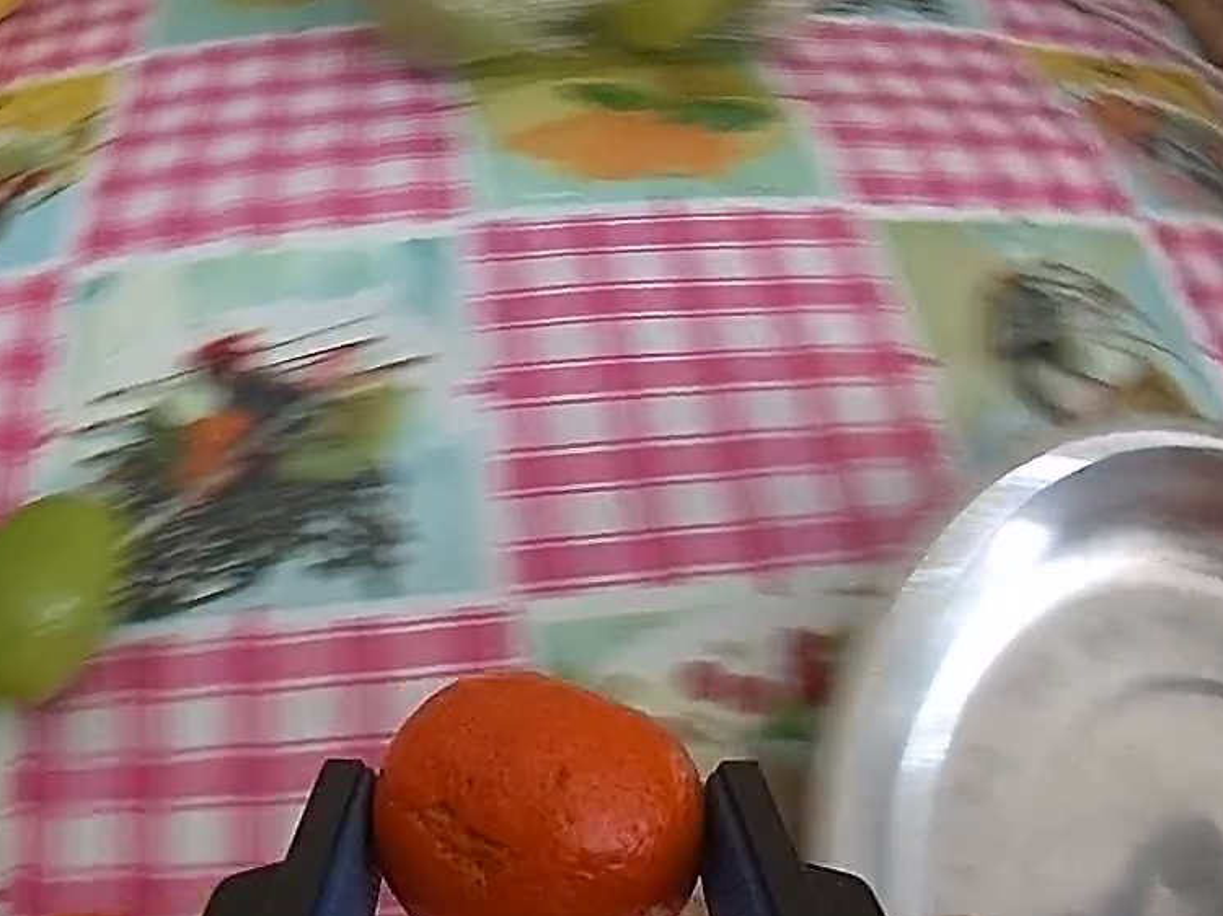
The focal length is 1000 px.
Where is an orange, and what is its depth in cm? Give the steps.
Location: (532, 807)
Edges: (375, 791), (699, 850)
Size in pixels = √((699 - 375)² + (850 - 791)²) = 329 px
Real size ≈ 3.7 cm
Depth = focal length · real size / size in pixels = 1000 · 3.7 / 329 = 11.2 cm
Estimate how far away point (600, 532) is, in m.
0.243
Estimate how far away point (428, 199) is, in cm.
29.5
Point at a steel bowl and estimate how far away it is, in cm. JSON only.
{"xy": [1156, 667], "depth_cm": 22.6}
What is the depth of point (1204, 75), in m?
0.373
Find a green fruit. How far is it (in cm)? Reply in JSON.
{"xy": [33, 600], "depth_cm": 19.8}
